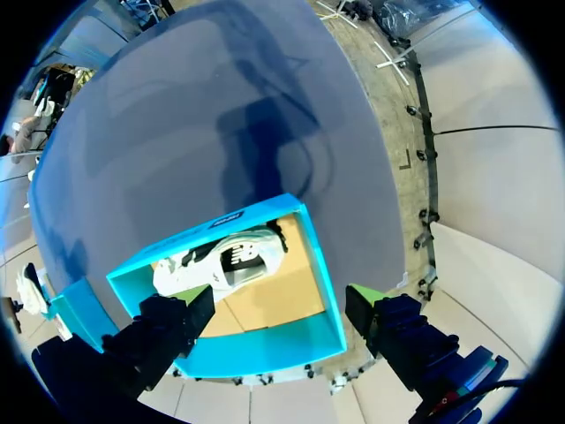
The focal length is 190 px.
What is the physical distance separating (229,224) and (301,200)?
6.39 inches

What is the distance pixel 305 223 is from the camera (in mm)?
215

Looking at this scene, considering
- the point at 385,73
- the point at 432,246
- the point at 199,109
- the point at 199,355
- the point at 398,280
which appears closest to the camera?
the point at 199,109

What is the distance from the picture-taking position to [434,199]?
1.190 meters

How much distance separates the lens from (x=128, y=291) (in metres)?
0.255

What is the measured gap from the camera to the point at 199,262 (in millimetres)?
263

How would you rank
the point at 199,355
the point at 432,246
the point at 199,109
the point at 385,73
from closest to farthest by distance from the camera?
1. the point at 199,109
2. the point at 199,355
3. the point at 385,73
4. the point at 432,246

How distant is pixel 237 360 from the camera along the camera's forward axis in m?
0.316

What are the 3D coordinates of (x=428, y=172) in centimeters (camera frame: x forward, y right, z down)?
(114.7, 120.5, -35.7)

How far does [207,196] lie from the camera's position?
0.340 meters

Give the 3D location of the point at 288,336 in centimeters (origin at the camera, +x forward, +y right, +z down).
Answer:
(36.2, 1.6, 27.2)

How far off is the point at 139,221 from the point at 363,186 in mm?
498

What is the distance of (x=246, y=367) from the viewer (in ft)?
0.962

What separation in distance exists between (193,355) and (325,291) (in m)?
0.388

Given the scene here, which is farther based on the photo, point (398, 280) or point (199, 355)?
point (398, 280)

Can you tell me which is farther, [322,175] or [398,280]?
[398,280]

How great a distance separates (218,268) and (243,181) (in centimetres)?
16.5

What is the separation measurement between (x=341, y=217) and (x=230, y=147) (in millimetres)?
256

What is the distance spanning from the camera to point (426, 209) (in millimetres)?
1200

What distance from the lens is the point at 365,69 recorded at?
95.2 cm

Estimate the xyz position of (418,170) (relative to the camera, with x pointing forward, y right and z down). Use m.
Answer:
(1.138, 1.066, -0.360)

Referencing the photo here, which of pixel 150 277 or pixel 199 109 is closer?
pixel 199 109

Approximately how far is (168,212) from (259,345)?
35.7 cm
